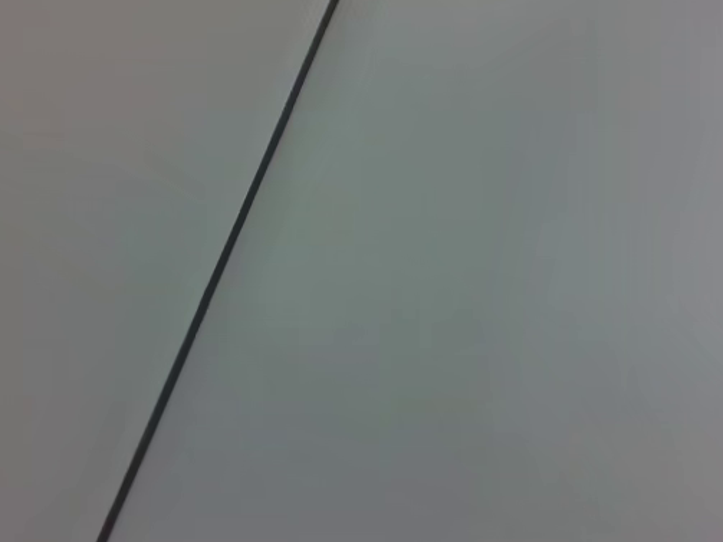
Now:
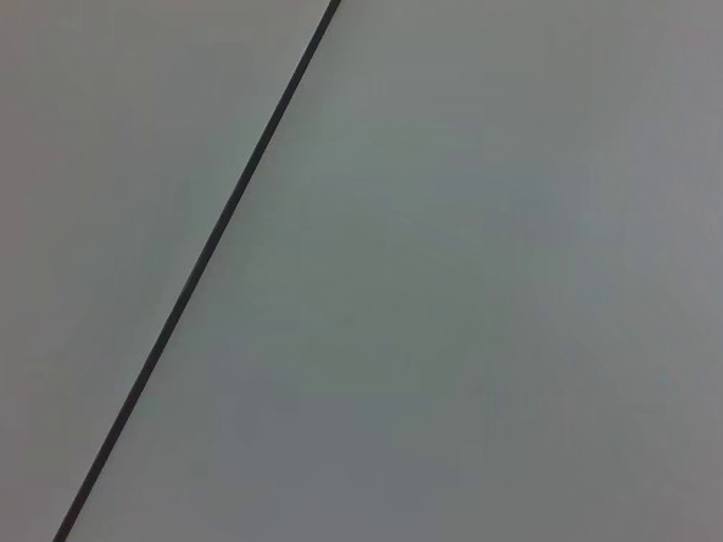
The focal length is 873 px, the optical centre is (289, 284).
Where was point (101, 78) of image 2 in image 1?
[52, 233]
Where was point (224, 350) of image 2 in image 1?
[190, 488]
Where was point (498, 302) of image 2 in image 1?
[455, 417]
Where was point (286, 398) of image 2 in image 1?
[255, 533]
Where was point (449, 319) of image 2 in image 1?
[409, 438]
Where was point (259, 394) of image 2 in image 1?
[228, 531]
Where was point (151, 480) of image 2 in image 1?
out of view
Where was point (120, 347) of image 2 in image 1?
[85, 495]
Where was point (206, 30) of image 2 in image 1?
[153, 178]
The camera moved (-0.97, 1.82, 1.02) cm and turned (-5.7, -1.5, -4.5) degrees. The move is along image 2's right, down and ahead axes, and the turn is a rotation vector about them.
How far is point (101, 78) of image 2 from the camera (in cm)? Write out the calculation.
Match in image 1: (52, 233)
Lens distortion: small
Without the rotation = (52, 233) rotated by (5.7, 1.5, 4.5) degrees = (82, 128)
Disparity in y = 128 - 78 = 50 px
Pixels from centre = 128 - 284 = -156 px
Depth = (focal length * move down - pixels from centre * move ahead) / disparity = (873 * 1.82 - (-156) * 1.02) / 50 = (1588.86 - (-159.12)) / 50 = 1747.98 / 50 = 35.0 cm
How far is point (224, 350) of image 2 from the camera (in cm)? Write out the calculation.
Match in image 1: (190, 488)
Lens distortion: small
Without the rotation = (190, 488) rotated by (5.7, 1.5, 4.5) degrees = (203, 391)
Disparity in y = 391 - 350 = 41 px
Pixels from centre = 391 - 284 = 107 px
Depth = (focal length * move down - pixels from centre * move ahead) / disparity = (873 * 1.82 - 107 * 1.02) / 41 = (1588.86 - 109.14) / 41 = 1479.72 / 41 = 36.1 cm
